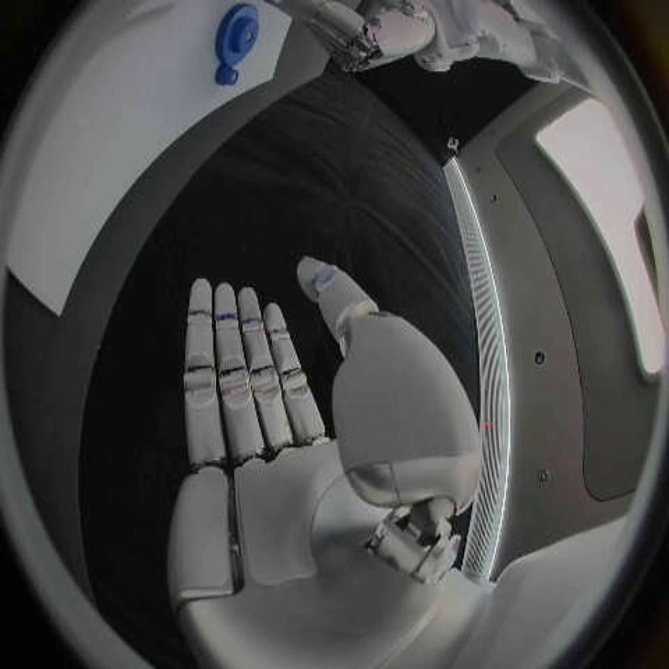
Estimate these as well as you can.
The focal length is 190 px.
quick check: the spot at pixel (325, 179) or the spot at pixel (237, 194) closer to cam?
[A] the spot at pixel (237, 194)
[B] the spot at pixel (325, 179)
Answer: [A] the spot at pixel (237, 194)
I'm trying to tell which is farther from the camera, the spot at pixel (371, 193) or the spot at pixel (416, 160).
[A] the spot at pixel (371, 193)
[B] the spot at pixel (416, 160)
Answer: [B] the spot at pixel (416, 160)
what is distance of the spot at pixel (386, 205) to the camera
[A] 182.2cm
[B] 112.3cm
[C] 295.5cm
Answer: [B] 112.3cm
